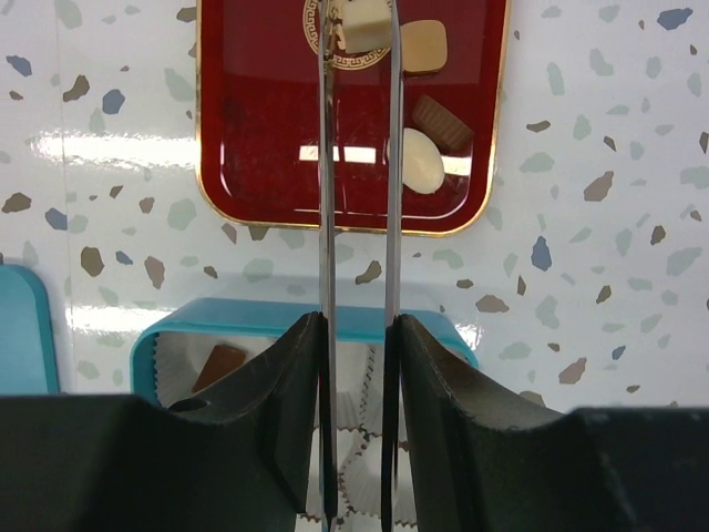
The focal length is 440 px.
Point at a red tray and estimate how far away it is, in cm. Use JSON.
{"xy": [255, 133], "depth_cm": 25.9}
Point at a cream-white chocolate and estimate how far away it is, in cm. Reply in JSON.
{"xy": [361, 24], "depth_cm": 23.5}
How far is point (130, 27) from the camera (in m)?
0.252
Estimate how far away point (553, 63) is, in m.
0.255
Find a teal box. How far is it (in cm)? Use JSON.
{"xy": [277, 319], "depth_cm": 24.0}
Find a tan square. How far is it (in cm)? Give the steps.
Position in the image: (423, 44)
Edge pixels: (402, 48), (447, 45)
Size in pixels = sqrt((447 - 402)^2 + (48 - 45)^2) = 45 px
Real size: about 2.5 cm
Distance from the camera = focal length * real size / size in pixels = 440 * 2.5 / 45 = 24.4 cm
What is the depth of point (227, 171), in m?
0.262
